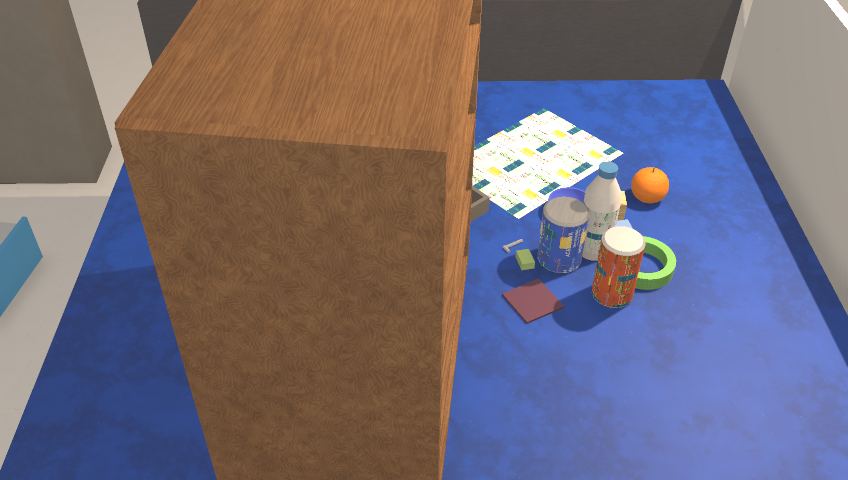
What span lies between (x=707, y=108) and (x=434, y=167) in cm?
125.2

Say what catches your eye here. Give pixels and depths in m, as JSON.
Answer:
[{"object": "tile", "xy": [533, 301], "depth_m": 1.359}]

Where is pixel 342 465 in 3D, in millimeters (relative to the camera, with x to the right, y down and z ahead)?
(-96, 266, 1005)

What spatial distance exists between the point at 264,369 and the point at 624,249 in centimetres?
61.5

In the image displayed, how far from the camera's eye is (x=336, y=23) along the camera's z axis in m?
0.840

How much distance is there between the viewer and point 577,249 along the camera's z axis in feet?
4.528

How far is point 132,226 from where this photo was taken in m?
1.497

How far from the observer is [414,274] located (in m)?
0.778

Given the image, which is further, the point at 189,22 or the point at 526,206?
the point at 526,206

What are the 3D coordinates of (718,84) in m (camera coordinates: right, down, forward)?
(0.640, -0.338, 1.848)

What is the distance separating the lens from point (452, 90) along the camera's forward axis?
0.750 metres

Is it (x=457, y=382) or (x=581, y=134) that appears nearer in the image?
(x=457, y=382)

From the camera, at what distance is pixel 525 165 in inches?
64.21

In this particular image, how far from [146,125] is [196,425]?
602mm

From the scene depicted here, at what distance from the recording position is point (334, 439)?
3.185 feet

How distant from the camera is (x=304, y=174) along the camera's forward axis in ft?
2.343

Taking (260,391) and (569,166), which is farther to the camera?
(569,166)

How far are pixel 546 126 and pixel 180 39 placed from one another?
1033 millimetres
